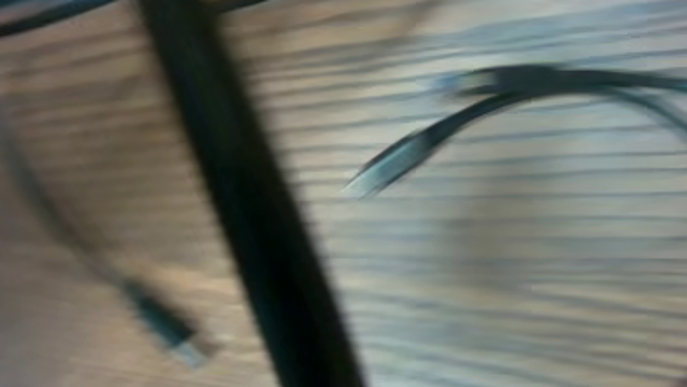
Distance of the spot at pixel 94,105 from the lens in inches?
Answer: 10.8 inches
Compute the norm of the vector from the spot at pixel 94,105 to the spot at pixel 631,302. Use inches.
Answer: 9.6 inches
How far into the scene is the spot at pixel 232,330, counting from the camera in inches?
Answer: 10.4 inches
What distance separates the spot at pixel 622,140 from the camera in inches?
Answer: 8.5 inches
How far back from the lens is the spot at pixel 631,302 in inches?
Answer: 8.6 inches
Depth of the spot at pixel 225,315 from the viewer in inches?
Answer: 10.4 inches
